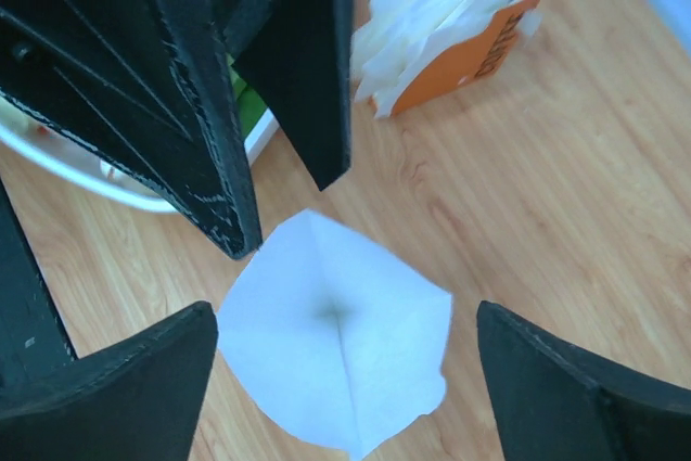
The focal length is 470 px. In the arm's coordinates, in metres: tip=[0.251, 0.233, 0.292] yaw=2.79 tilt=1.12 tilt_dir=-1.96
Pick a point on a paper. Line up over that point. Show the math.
Paper: at (332, 317)
Where the gripper would land: (327, 337)
Offset right in the image ~ 0.003 m
Offset up in the image ~ 0.013 m
Image right, in the arm's axes = (cos(yaw), sin(yaw)) = (cos(2.79), sin(2.79)) = (-0.939, 0.344)
Image up, in the arm's axes = (-sin(yaw), cos(yaw)) = (-0.344, -0.939)
Move = offset right * image right + offset up * image up = 0.003 * (-0.939, 0.344) + 0.013 * (-0.344, -0.939) = (-0.007, -0.011) m
New position = tip + move = (0.251, 0.233) + (-0.007, -0.011) = (0.244, 0.222) m
Length of the move = sqrt((-0.007)**2 + (-0.011)**2) = 0.013 m
Lined up already (within 0.02 m)? 0.013 < 0.02, so yes
